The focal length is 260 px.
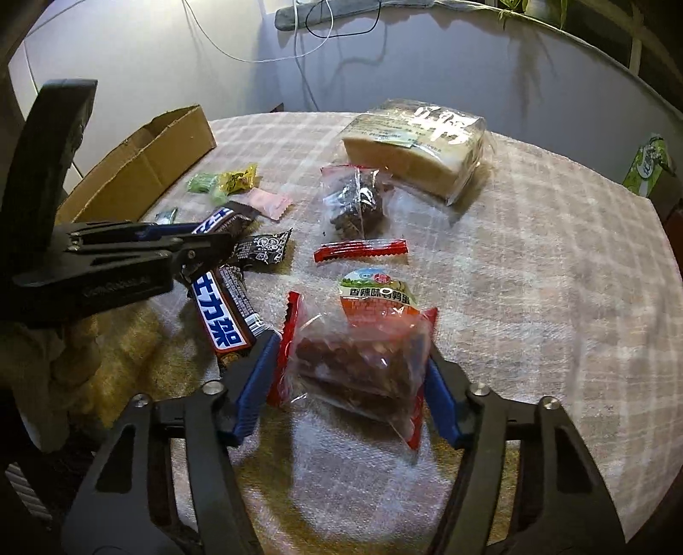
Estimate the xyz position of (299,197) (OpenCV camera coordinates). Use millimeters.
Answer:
(-34, -57, 201)

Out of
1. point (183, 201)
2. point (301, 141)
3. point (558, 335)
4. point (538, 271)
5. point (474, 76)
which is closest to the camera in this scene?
point (558, 335)

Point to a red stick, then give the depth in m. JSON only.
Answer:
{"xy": [361, 250], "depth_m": 0.157}

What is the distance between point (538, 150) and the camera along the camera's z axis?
0.217m

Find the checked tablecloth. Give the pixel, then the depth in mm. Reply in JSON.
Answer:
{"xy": [534, 278], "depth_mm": 135}

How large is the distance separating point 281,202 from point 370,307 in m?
0.119

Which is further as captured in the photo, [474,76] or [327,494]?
[474,76]

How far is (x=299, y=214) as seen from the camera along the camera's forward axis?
0.189 meters

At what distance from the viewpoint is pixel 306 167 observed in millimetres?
226

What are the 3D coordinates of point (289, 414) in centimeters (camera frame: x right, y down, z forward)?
(-2.6, 6.9, 11.0)

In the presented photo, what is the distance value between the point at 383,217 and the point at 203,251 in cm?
12.0

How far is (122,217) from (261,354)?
0.802 ft

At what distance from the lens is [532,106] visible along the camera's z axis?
1.458ft

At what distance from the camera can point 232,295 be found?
0.428ft

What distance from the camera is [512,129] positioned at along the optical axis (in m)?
0.527

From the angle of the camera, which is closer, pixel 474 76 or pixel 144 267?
pixel 144 267

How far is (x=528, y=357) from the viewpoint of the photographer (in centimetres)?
10.7

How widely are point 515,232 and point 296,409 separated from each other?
17.9cm

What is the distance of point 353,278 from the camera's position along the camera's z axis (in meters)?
0.134
